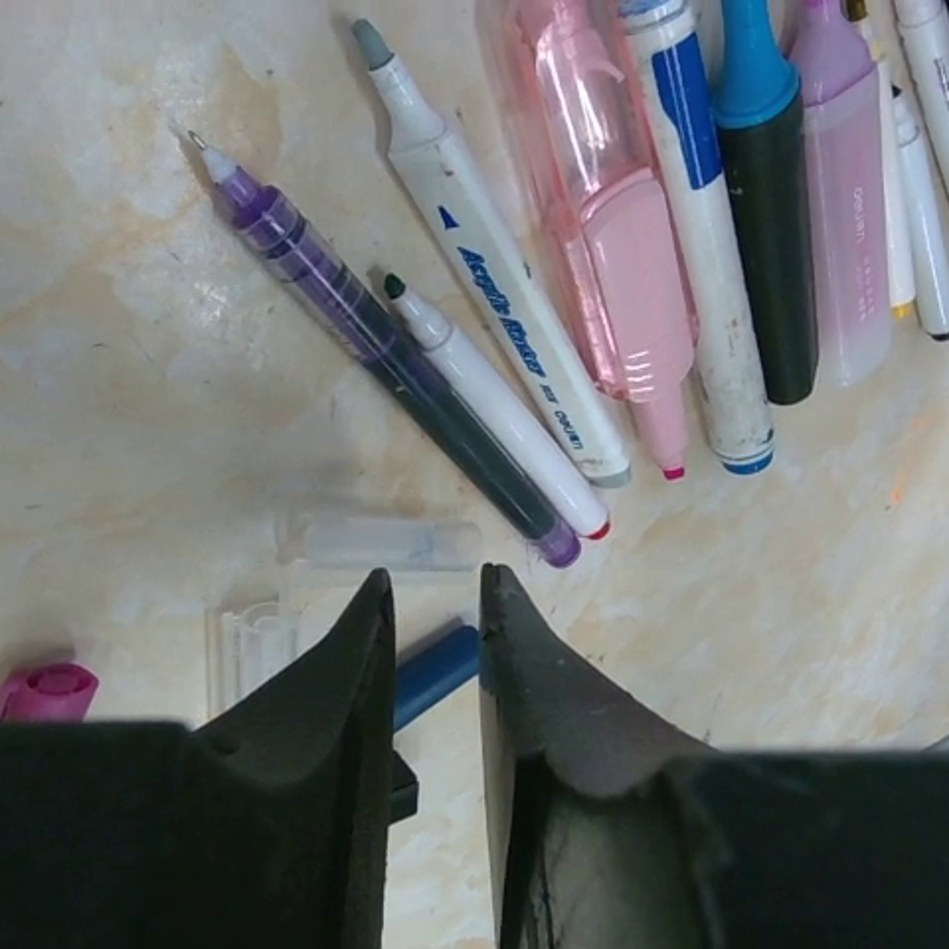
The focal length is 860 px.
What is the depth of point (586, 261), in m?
0.17
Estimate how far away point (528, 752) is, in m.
0.07
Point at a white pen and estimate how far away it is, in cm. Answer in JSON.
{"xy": [473, 376], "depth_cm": 16.5}
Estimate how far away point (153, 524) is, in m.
0.15
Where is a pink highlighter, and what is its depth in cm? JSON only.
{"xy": [600, 202], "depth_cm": 16.0}
